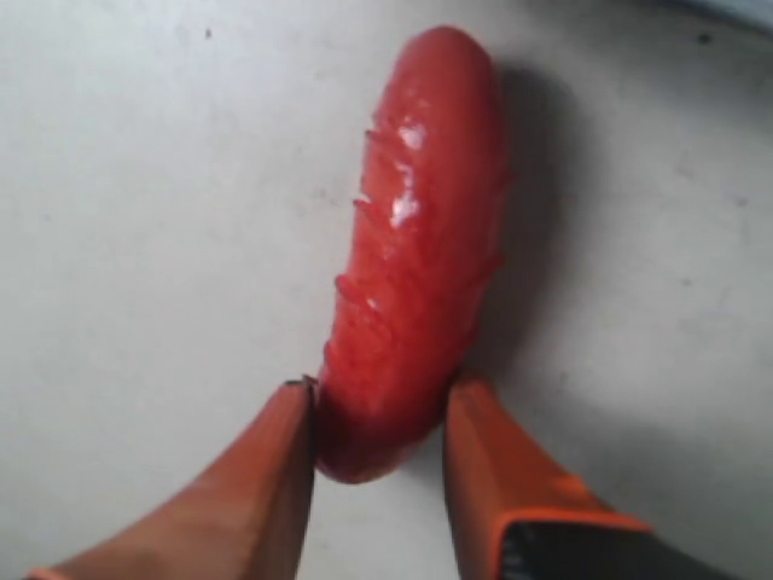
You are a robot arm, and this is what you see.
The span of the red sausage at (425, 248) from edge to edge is 2.4 centimetres.
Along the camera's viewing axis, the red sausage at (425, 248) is 9.7 centimetres out.
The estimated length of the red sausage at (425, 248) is 7.2 centimetres.
